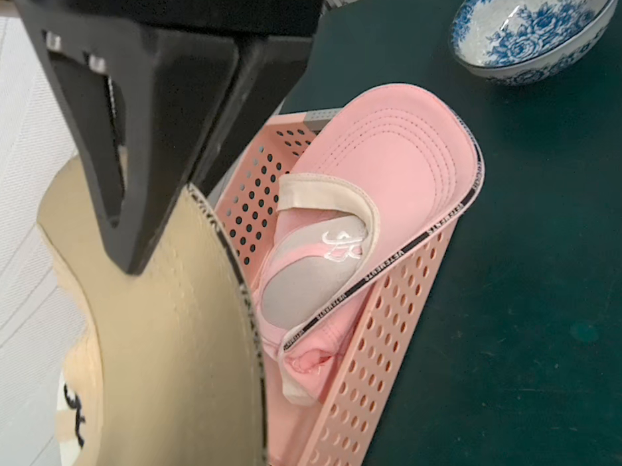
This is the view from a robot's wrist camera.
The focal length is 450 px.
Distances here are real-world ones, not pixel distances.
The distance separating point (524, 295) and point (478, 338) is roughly 4.1 cm.
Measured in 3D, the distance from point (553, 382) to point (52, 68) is 31.9 cm.
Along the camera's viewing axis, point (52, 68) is 10.2 cm out.
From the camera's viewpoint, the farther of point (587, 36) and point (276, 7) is point (587, 36).
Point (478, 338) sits 34.2 cm from the camera.
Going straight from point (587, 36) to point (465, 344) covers 21.9 cm.
